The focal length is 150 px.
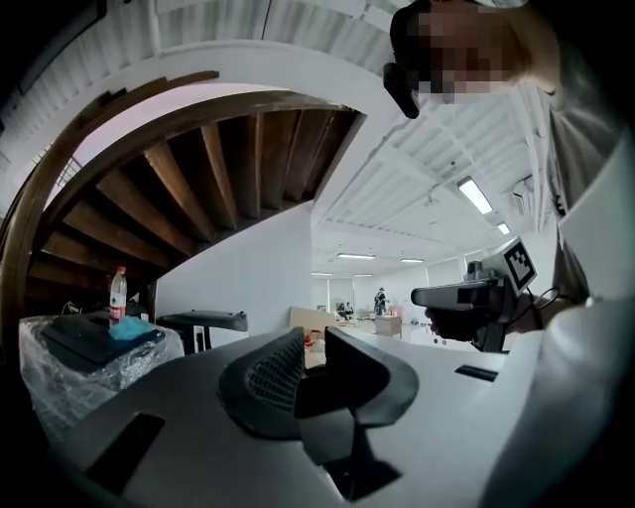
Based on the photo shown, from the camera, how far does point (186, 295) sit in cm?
122.6

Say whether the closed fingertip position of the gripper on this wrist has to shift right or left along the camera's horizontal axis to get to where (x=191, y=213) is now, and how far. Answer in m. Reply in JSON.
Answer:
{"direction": "left", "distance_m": 0.915}

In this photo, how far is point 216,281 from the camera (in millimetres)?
1369

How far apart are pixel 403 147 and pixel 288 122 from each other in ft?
3.99

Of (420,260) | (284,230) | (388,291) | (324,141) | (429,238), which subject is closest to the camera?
(324,141)

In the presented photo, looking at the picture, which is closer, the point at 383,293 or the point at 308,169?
the point at 308,169

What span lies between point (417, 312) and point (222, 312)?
657.8cm

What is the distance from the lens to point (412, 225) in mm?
2857

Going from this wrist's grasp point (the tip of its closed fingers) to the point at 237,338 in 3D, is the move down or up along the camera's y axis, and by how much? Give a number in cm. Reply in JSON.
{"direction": "down", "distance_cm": 55.9}

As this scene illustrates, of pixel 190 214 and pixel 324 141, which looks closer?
pixel 190 214

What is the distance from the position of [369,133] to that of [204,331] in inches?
73.13

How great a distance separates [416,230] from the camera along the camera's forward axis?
3.08 m

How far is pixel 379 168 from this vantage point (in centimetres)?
153.8

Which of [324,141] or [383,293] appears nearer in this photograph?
[324,141]

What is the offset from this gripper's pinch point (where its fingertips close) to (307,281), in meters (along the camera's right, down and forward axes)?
(-0.111, 0.283, 1.654)

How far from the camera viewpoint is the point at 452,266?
460.2cm

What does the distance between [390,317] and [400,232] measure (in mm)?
2606

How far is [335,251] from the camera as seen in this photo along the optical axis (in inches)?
169.72

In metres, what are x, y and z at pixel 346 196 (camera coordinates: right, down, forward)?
(0.455, -0.826, 2.097)

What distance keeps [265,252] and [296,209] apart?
0.68 metres

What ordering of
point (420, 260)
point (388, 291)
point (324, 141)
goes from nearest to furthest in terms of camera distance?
point (324, 141) < point (420, 260) < point (388, 291)

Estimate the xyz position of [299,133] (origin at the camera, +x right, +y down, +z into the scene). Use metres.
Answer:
(-0.126, -0.915, 0.963)

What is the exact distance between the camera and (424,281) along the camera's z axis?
5315 millimetres

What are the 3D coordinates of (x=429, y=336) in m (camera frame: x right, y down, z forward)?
(2.417, 1.790, 2.504)

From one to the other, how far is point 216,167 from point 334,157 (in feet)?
3.51

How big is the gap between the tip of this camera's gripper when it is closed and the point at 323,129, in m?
1.28

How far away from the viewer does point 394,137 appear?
0.92 m
